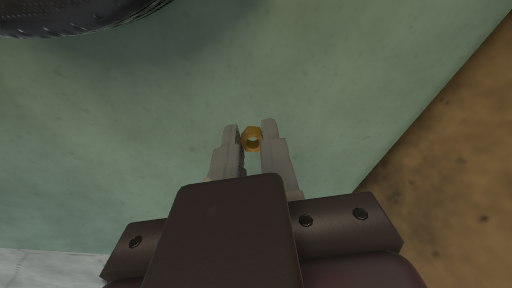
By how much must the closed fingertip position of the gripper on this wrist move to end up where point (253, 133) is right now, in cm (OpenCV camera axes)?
(0.1, -0.2, -1.0)

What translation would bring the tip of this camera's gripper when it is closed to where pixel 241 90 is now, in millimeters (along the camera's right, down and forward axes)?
(-15, -61, 89)

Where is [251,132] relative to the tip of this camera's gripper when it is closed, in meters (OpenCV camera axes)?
(-0.001, -0.002, -0.009)

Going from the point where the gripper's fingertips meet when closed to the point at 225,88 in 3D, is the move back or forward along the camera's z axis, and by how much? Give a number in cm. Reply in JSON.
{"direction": "forward", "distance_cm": 8.6}

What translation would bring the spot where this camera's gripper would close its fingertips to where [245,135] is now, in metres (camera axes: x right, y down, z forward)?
(-0.005, 0.000, -0.009)

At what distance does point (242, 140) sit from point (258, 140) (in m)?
0.02

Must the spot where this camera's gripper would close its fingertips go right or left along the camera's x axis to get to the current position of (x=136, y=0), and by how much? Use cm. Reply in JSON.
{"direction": "left", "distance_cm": 7.0}

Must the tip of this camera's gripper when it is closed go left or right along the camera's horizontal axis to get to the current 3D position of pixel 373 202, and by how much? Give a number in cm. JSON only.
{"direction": "right", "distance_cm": 4.3}

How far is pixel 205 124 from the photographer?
0.27 meters

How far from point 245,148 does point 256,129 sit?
1.7 centimetres

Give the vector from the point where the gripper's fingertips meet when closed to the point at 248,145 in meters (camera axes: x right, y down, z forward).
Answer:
(-0.003, 0.008, -0.001)

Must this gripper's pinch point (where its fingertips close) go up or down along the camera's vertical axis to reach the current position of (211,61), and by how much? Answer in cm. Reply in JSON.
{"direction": "up", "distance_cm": 8.8}

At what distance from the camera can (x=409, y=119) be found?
289 mm

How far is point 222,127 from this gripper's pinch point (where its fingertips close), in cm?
12.9

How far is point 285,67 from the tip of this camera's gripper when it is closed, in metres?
0.12

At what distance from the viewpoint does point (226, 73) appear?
0.23m

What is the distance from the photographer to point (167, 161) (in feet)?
1.01

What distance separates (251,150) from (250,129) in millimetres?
17

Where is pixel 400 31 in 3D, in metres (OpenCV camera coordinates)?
(0.161, -0.125, 0.218)

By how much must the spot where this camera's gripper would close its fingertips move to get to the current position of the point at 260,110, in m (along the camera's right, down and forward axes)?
(0.009, -0.039, 0.107)
